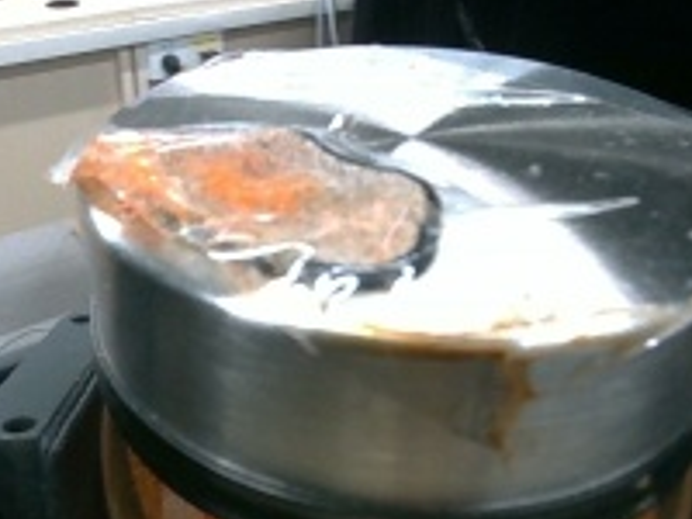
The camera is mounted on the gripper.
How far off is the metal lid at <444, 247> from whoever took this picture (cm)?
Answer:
Somewhere near 6.5cm.
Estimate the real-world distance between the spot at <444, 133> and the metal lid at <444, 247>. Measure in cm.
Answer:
Just about 2.3cm.
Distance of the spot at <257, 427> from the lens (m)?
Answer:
The depth is 0.063m.
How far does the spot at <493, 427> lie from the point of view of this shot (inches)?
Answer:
I'd estimate 2.4in.
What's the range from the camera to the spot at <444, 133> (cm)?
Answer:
The depth is 8.4cm.
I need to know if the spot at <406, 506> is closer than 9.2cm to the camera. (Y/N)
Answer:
Y
